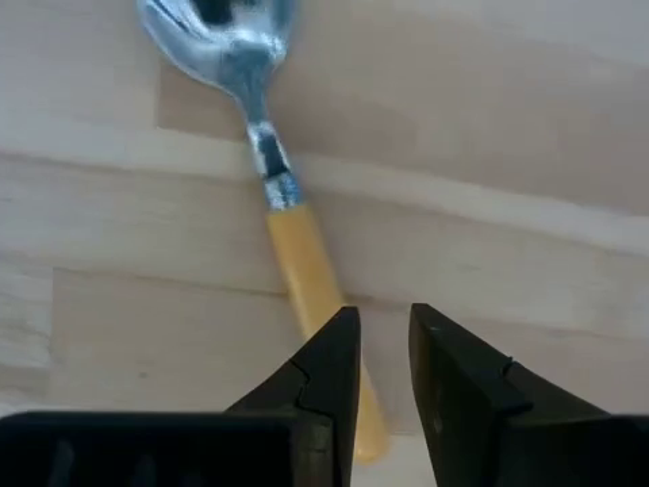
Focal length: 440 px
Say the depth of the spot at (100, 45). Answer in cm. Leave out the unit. 12.4
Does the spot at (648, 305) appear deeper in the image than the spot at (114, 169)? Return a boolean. true
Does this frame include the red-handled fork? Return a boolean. false
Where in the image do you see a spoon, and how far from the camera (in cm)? (269, 190), 13.6 cm
